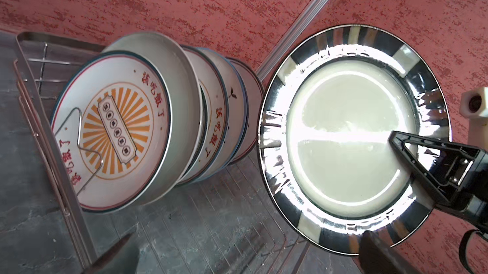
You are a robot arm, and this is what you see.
Question: Determine whether the plate near [124, 107] is positioned to the right of the gripper in the frame. (Y/N)
Answer: N

Question: What distance is the plate near [124, 107] from the camera at?
Answer: ~276 mm

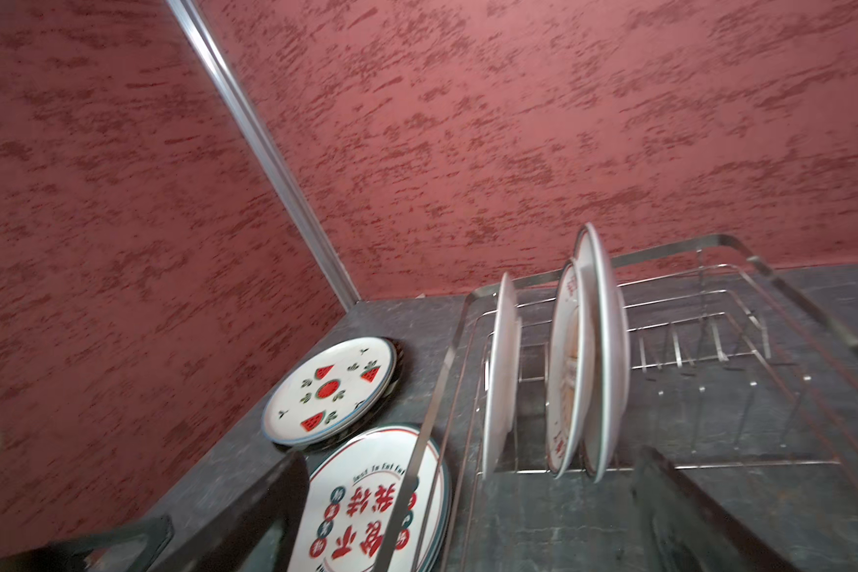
Question: Determine whether the dish rack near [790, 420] is positioned to the right of the gripper in the frame. (Y/N)
Answer: Y

Question: What distance is the white plate near [580, 325] from the camera at?
Answer: ~228 mm

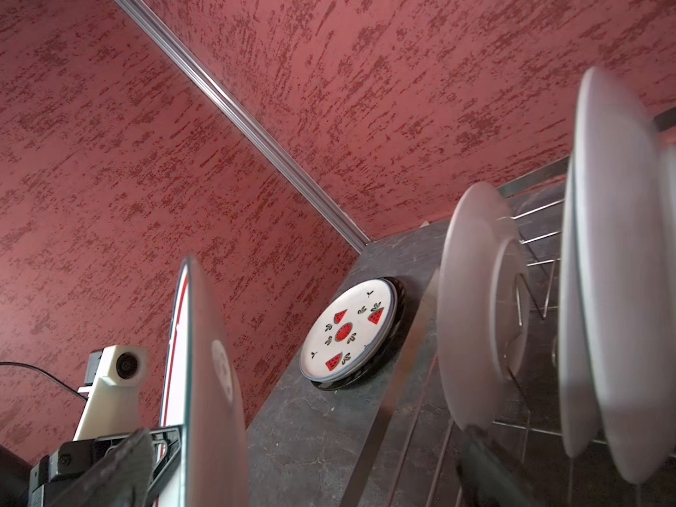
Question: Determine whether the white plate near [631, 270] is positioned to the right of the gripper in the frame. (Y/N)
Answer: Y

Question: What distance is the white plate near [631, 270] from the camera at?
Answer: ~108 mm

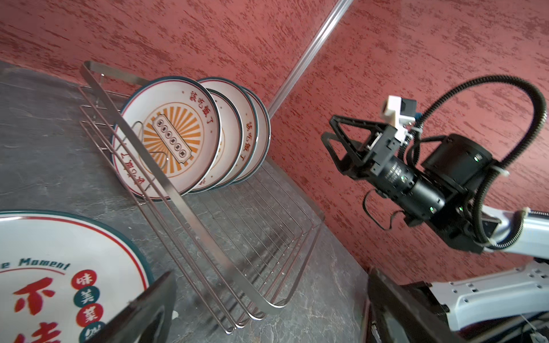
Question: Determine whether the red-character plate near [75, 270] is positioned to the right of the gripper in the frame. (Y/N)
Answer: N

Question: What distance is the red-character plate near [75, 270] from the camera at?
Answer: ~193 mm

